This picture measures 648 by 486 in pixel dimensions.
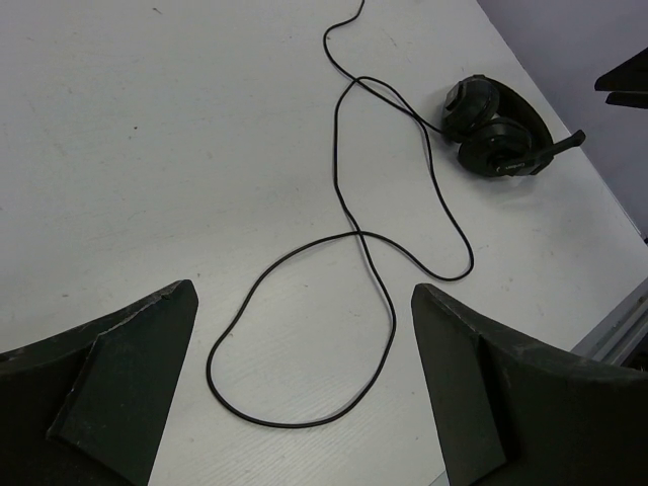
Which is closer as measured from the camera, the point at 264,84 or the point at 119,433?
the point at 119,433

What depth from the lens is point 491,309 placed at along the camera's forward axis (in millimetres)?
443

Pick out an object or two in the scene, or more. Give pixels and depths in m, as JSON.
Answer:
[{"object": "headphones", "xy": [496, 127], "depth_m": 0.465}]

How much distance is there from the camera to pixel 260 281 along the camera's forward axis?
34.6cm

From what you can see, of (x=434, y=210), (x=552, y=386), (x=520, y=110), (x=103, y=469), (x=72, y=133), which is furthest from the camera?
(x=520, y=110)

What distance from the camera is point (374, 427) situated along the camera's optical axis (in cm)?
33.7

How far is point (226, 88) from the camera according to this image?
1.346ft

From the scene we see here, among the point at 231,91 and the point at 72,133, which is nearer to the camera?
the point at 72,133

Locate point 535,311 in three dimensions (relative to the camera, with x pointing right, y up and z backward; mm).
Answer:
(260, -77, -470)

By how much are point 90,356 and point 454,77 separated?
0.631 m

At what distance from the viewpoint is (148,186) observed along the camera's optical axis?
0.337m

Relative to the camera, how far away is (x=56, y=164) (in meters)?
0.313

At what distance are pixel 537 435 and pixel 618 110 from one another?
805 mm

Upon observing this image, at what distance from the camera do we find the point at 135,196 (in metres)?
0.329

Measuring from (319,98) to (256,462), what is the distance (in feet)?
1.228

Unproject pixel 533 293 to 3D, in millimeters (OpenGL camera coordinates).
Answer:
(264, -56, -481)

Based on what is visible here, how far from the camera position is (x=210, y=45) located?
424 mm

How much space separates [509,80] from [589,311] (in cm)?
39.0
